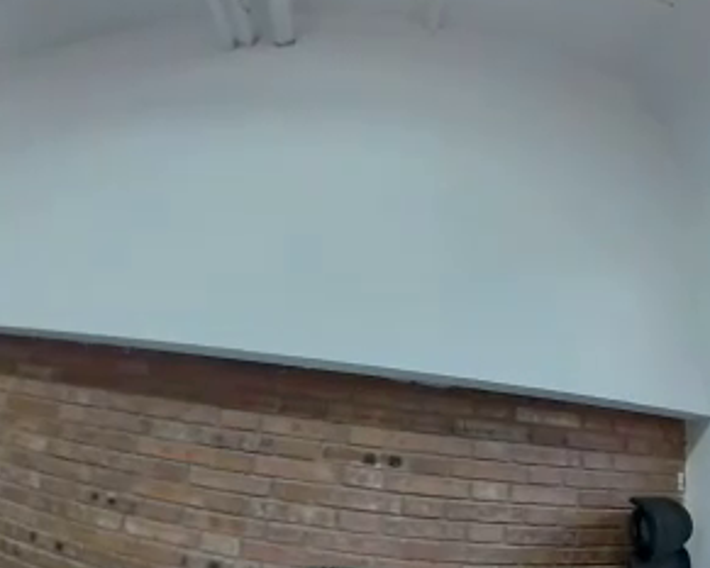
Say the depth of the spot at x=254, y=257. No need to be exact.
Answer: 100 cm
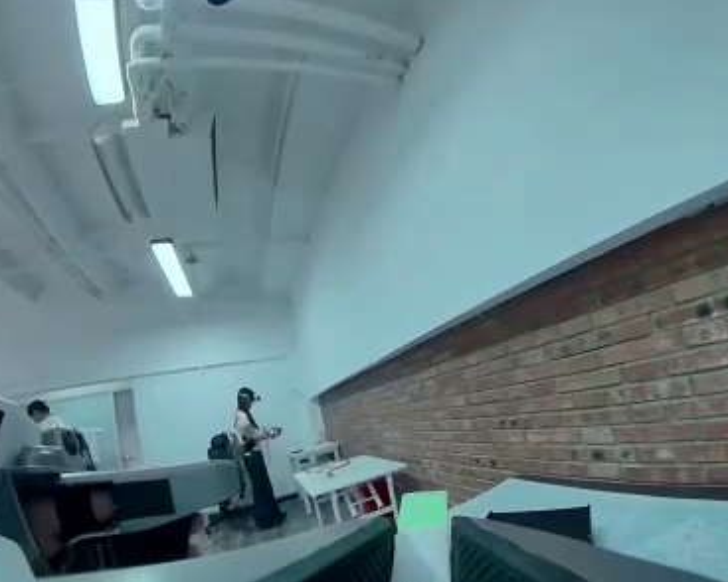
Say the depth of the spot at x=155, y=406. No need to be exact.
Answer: 350 cm
